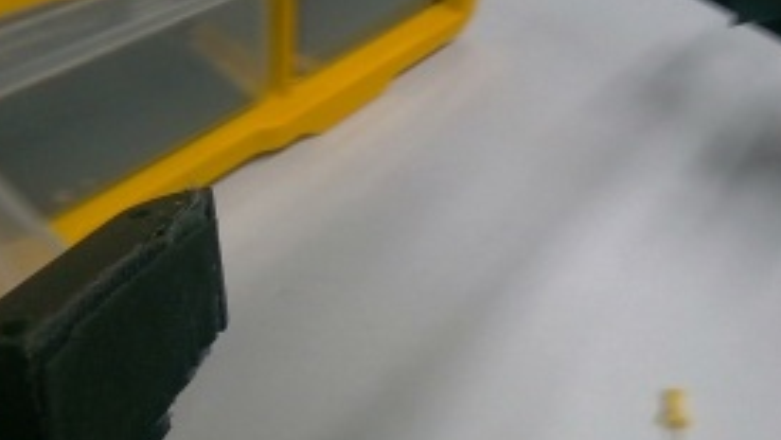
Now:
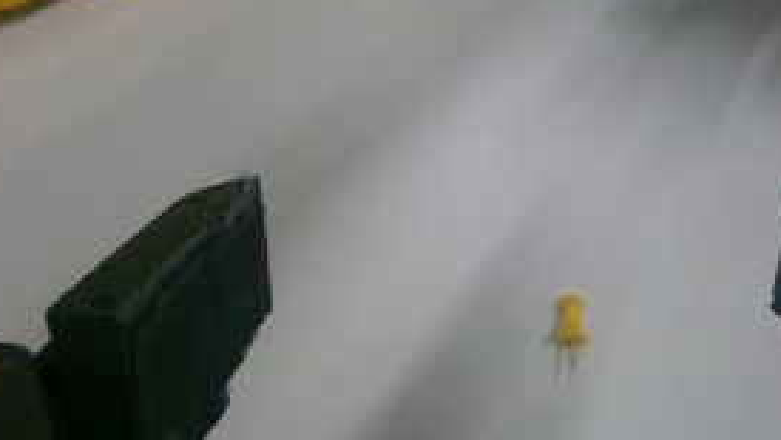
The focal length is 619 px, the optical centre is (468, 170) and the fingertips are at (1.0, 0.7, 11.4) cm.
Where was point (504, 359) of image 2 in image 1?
[624, 434]
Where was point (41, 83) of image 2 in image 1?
[293, 204]
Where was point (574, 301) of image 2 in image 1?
[677, 392]
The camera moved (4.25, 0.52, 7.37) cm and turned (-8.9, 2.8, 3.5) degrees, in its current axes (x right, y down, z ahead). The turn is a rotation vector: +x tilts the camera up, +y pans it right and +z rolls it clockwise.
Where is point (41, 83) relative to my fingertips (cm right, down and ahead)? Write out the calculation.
Match in image 1: (293, 204)
Lens distortion: small
Corrected for the turn = (293, 204) rotated by (8.9, -2.8, -3.5) degrees = (259, 119)
Parallax in x = 259 − 41 = 218 px
Pixels from centre = 259 − 468 = -209 px
Depth = (focal length × move right − pixels from centre × move ahead) ÷ parallax = (619 × 4.25 − (-209) × 7.37) ÷ 218 = (2630.75 − (-1540.33)) ÷ 218 = 4171.08 ÷ 218 = 19.1 cm
Right of the camera ≈ -13.4 cm
Down from the camera ≈ -2.7 cm
From the fingertips = (right, down, depth) − fingertips = (-13.4, -2.7, 19.1) − (1.0, 0.7, 11.4) = (-14.4, -3.4, 7.7) cm
Between the fingers? no
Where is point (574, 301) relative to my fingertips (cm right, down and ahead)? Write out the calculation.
Match in image 1: (677, 392)
Lens distortion: small
Corrected for the turn = (677, 392) rotated by (8.9, -2.8, -3.5) degrees = (646, 275)
Parallax in x = 646 − 574 = 72 px
Pixels from centre = 646 − 468 = 178 px
Depth = (focal length × move right − pixels from centre × move ahead) ÷ parallax = (619 × 4.25 − 178 × 7.37) ÷ 72 = (2630.75 − 1311.86) ÷ 72 = 1318.89 ÷ 72 = 18.3 cm
Right of the camera = (x − centre x) × depth ÷ focal length = (574 − 468) × 18.3 ÷ 619 = 3.1 cm
Down from the camera = (y − centre y) × depth ÷ focal length = (301 − 170) × 18.3 ÷ 619 = 3.9 cm
From the fingertips = (right, down, depth) − fingertips = (3.1, 3.9, 18.3) − (1.0, 0.7, 11.4) = (2.1, 3.2, 6.9) cm
Between the fingers? no
